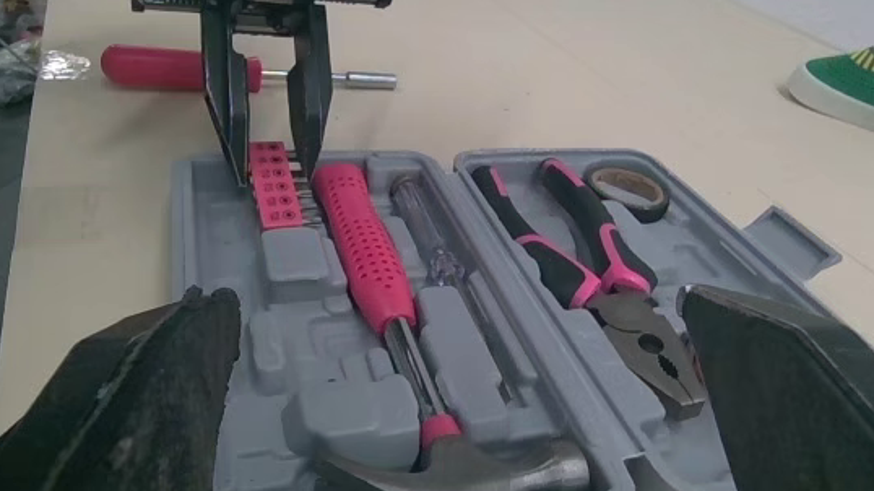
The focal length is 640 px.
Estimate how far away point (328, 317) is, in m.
0.223
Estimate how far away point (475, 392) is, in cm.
19.7
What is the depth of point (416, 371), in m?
0.202
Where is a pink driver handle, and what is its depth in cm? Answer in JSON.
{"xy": [371, 259], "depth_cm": 23.7}
